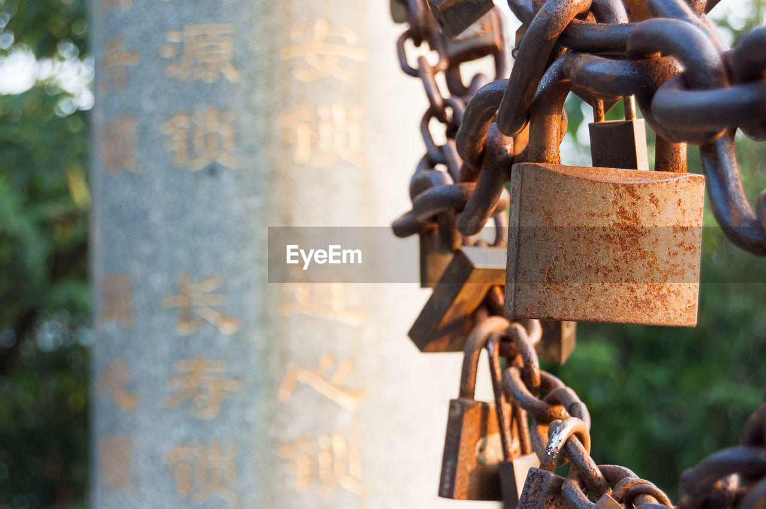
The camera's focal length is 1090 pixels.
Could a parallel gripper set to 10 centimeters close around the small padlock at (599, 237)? Yes
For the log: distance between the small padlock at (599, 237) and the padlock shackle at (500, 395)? It comes to 6.8 centimeters.
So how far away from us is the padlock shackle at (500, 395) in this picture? 34.3 centimeters.
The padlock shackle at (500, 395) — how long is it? Around 4.0 centimeters, longest side.
